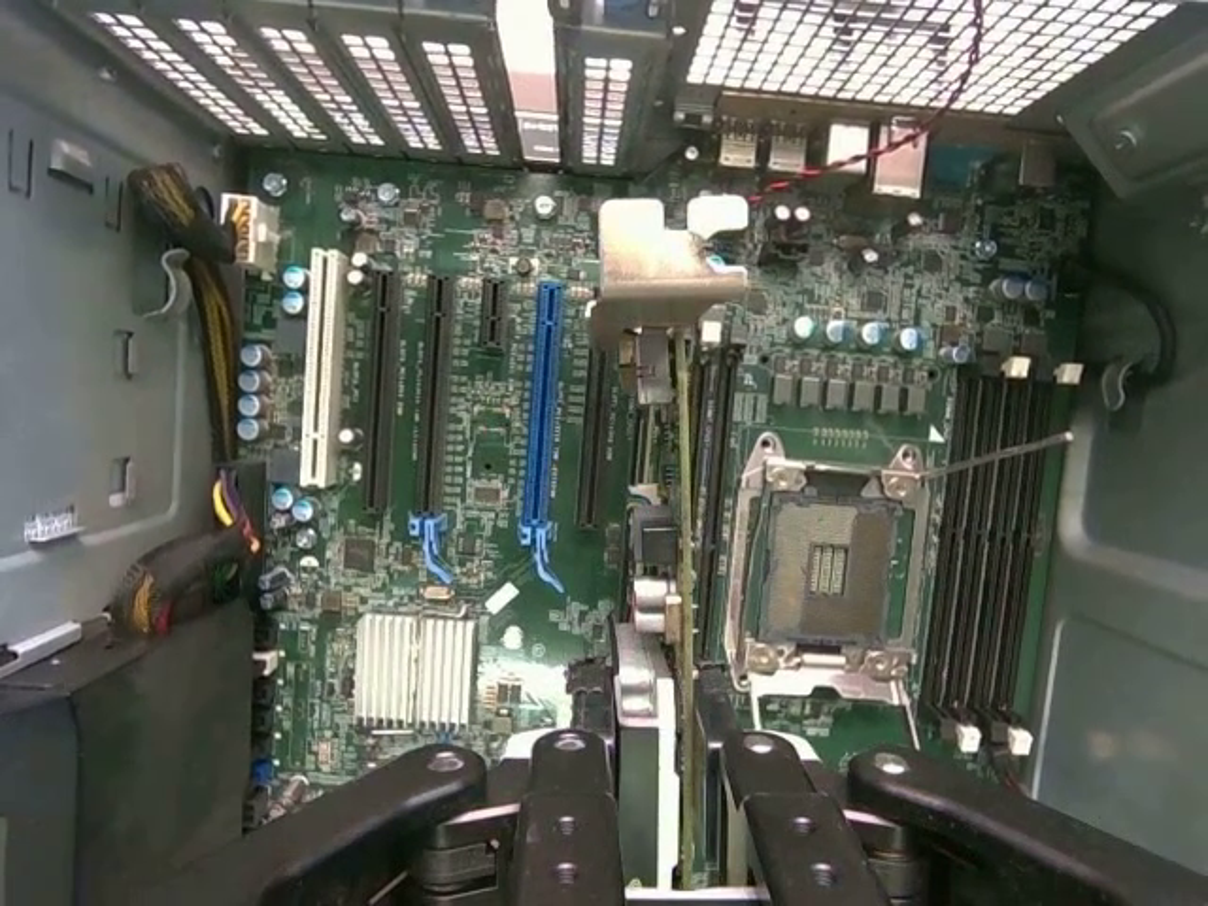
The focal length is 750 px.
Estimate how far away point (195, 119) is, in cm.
24.6
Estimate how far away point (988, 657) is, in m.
0.29
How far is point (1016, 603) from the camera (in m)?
0.29
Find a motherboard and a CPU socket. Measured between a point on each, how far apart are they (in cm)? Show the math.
Motherboard: at (472, 565), depth: about 28.8 cm
CPU socket: at (831, 548), depth: about 29.1 cm
Offset in the image plane: about 14.0 cm
Depth offset = 29.1 - 28.8 = 0.3 cm
Distance = sqrt(offset in the image plane^2 + depth offset^2) = sqrt(14.0^2 + 0.3^2) = 14.0 cm
